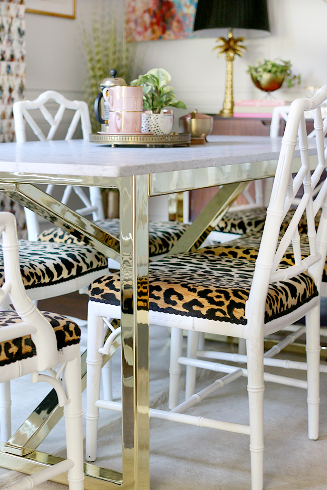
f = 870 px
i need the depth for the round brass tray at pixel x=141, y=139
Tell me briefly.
Somewhere near 2.61 m.
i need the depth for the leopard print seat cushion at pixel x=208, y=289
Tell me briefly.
Somewhere near 2.26 m.
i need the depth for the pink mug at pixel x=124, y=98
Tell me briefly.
Somewhere near 2.63 m.
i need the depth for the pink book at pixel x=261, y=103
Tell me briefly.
Somewhere near 4.53 m.
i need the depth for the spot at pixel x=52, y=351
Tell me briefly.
Somewhere near 1.96 m.
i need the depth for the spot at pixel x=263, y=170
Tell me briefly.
Somewhere near 2.51 m.
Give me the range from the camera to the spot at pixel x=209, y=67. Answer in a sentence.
The depth is 5.27 m.
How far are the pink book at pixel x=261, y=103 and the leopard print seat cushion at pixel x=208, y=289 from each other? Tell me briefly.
Roughly 2.45 m.
